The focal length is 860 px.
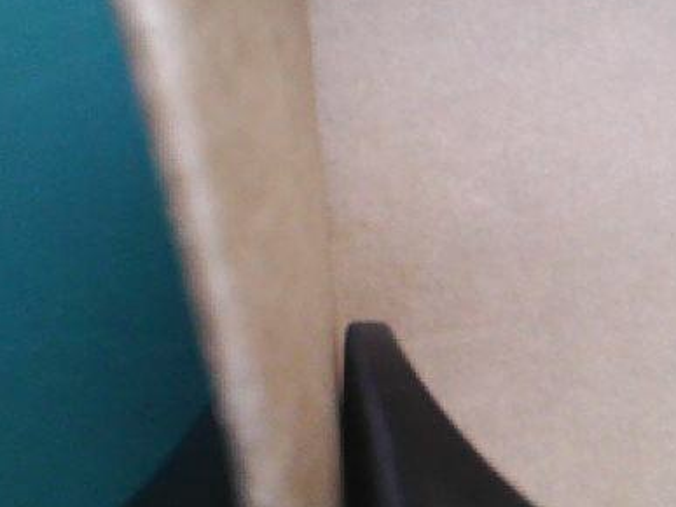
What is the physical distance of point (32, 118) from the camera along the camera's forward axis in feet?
0.513

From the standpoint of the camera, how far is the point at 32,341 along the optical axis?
167 mm

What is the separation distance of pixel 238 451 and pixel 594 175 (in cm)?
9.3

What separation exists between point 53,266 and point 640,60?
0.113 meters

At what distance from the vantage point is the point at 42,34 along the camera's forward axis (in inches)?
6.00

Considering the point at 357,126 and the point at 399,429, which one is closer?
the point at 399,429

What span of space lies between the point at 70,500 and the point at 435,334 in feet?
0.257

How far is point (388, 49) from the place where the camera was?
0.151 meters

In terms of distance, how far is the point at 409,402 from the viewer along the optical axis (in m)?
0.096

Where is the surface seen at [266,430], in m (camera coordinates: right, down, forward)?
(-0.007, 0.018, 0.090)

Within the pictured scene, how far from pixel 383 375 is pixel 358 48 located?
71mm

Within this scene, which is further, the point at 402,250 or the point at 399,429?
the point at 402,250

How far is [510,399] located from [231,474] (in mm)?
90

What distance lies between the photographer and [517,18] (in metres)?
0.149

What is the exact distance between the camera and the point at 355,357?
0.347 feet

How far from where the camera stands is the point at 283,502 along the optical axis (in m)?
0.080

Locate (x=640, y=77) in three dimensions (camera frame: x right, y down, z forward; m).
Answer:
(0.053, -0.031, 0.150)

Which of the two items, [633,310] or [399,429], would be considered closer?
[399,429]

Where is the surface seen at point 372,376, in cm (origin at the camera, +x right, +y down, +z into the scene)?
(0.4, 1.4, 10.1)

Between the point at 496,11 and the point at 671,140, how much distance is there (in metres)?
0.038

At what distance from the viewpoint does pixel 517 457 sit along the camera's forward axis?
0.534 feet
